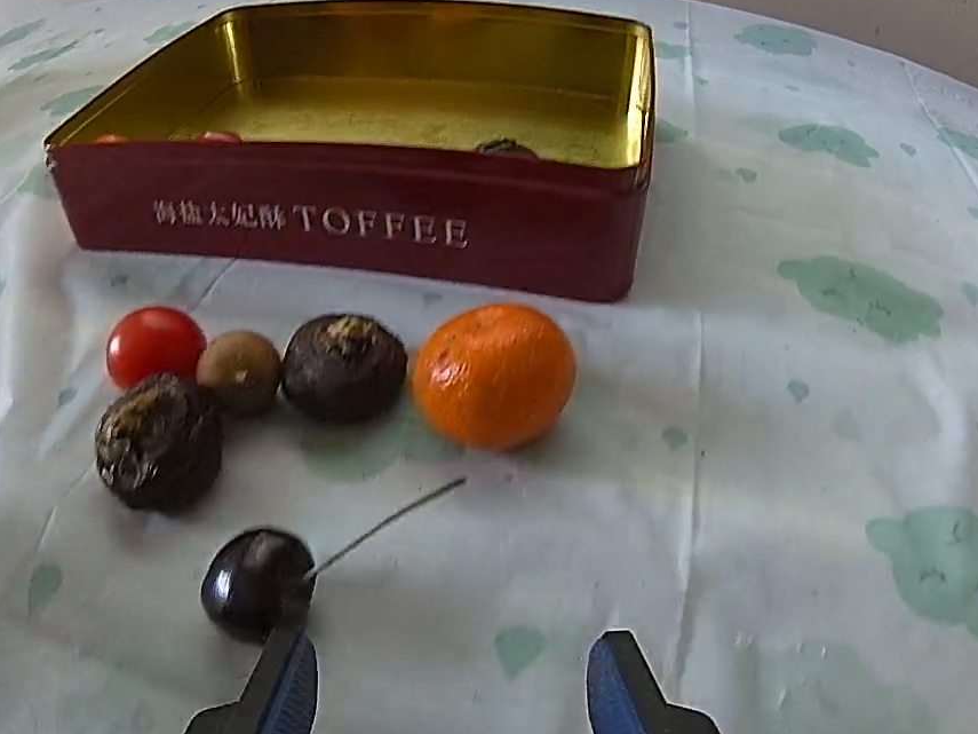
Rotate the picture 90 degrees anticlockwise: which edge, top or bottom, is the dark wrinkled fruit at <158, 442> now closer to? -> bottom
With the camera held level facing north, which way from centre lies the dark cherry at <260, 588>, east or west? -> west
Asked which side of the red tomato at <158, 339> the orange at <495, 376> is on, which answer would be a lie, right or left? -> left
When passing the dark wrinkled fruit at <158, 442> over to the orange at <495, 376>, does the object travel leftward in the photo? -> no
